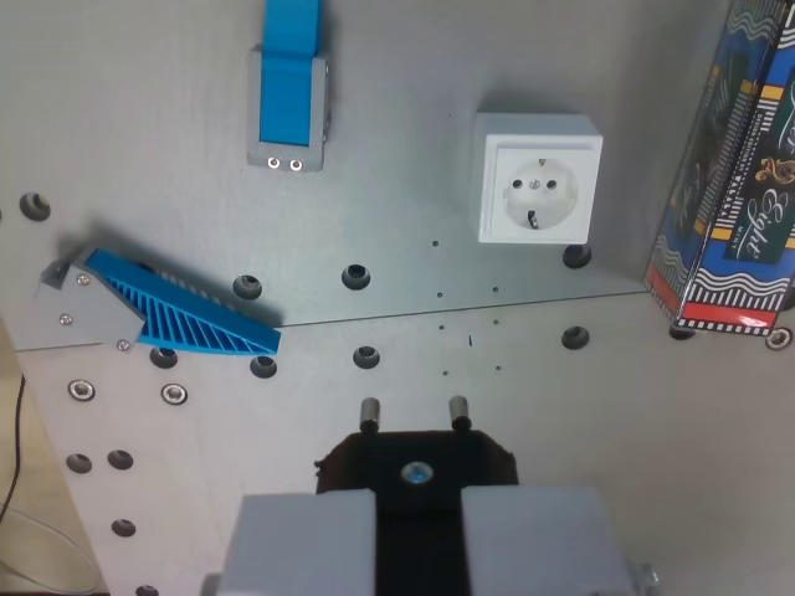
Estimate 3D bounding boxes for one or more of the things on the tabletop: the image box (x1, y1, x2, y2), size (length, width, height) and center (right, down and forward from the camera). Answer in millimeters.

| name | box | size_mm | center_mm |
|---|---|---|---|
| white power socket | [473, 113, 602, 245] | [64, 62, 53] | [74, -71, 424] |
| blue plastic bracket | [86, 250, 281, 356] | [121, 34, 35] | [-135, 9, 470] |

